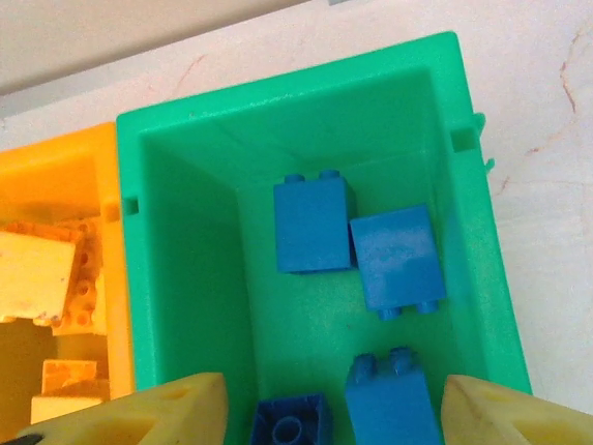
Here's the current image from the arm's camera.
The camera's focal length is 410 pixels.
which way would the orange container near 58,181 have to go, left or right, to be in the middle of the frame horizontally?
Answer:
right
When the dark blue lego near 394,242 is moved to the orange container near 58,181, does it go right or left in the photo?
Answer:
left
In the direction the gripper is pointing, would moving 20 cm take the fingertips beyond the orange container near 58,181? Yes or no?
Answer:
yes
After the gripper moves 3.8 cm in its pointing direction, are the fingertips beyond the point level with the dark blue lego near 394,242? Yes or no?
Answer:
no
